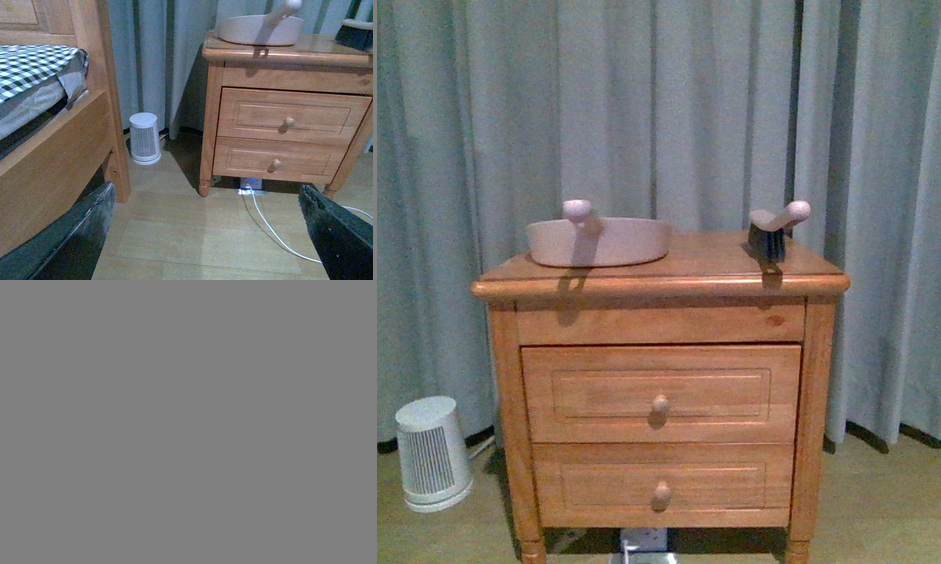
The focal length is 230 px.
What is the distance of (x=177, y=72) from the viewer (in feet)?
2.821

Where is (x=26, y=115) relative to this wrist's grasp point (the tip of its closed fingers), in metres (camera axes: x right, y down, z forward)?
(-0.251, -0.064, 0.247)

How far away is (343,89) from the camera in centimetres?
56.1

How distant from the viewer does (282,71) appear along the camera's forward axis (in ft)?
1.822

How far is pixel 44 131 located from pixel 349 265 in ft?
1.300

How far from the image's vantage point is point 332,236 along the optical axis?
0.078 meters

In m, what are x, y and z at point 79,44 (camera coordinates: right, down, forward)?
(-0.229, -0.212, 0.495)

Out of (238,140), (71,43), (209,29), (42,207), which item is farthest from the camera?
(209,29)

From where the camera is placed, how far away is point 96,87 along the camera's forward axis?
55.1cm

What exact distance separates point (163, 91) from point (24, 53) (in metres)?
0.540

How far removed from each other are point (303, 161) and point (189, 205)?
1.250 ft

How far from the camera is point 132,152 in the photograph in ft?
3.188

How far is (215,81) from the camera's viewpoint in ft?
1.925

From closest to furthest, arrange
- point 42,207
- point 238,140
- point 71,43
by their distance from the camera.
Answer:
point 42,207, point 71,43, point 238,140

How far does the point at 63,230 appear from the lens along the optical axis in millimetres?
69

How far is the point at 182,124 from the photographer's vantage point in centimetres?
98.4

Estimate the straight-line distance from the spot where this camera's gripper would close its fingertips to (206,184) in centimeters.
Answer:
69.5

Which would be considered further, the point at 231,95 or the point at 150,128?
the point at 150,128

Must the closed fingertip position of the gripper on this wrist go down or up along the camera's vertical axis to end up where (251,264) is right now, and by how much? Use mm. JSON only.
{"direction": "down", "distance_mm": 299}

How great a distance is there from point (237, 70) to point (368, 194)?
2.000ft

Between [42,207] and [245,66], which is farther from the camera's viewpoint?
[245,66]

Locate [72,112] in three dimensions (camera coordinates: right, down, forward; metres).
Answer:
(-0.211, -0.058, 0.431)

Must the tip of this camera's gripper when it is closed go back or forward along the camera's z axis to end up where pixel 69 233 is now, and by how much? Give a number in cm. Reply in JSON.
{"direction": "back", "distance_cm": 3.3}

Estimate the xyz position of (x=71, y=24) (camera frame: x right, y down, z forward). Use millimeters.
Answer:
(-252, -261, 508)

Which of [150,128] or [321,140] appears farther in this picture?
[150,128]

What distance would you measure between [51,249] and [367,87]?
0.696m

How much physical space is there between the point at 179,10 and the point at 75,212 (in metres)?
0.834
